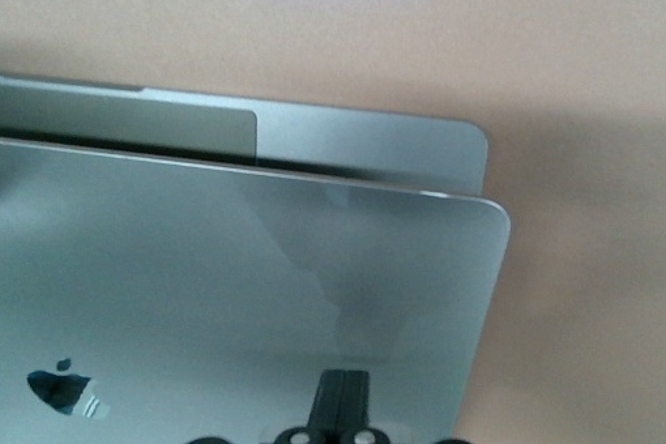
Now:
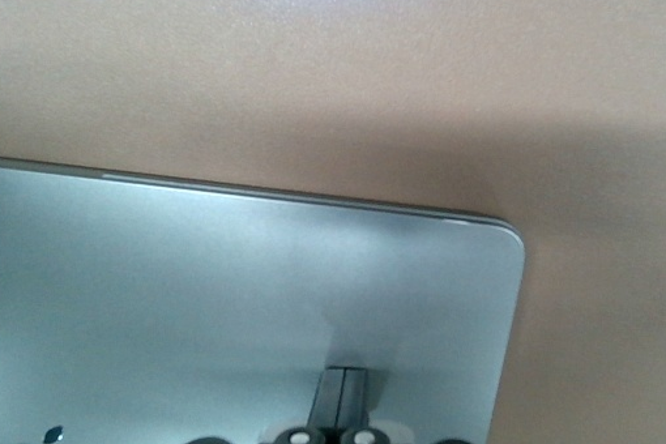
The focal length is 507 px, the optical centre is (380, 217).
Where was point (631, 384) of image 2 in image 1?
[579, 267]
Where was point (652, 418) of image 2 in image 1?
[597, 296]
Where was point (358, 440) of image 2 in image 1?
on the gripper
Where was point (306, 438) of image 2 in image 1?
on the gripper
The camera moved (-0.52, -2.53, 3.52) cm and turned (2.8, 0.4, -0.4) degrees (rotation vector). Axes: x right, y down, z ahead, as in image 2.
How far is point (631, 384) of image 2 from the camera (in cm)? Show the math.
In image 1: (579, 267)
Lens distortion: small
With the camera's turn undone = (579, 267) rotated by (-2.8, -0.4, 0.4) degrees = (576, 293)
Parallax in y = 293 - 384 = -91 px
Pixels from centre = 293 - 217 = 76 px
Depth = (focal length * move down - pixels from centre * move ahead) / parallax = (507 * (-2.53) - 76 * 3.52) / (-91) = (-1282.71 - 267.52) / (-91) = -1550.23 / (-91) = 17.0 cm
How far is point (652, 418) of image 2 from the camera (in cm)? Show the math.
In image 1: (597, 296)
Lens distortion: small
With the camera's turn undone = (597, 296) rotated by (-2.8, -0.4, 0.4) degrees = (594, 323)
Parallax in y = 323 - 418 = -95 px
Pixels from centre = 323 - 217 = 106 px
Depth = (focal length * move down - pixels from centre * move ahead) / parallax = (507 * (-2.53) - 106 * 3.52) / (-95) = (-1282.71 - 373.12) / (-95) = -1655.83 / (-95) = 17.4 cm
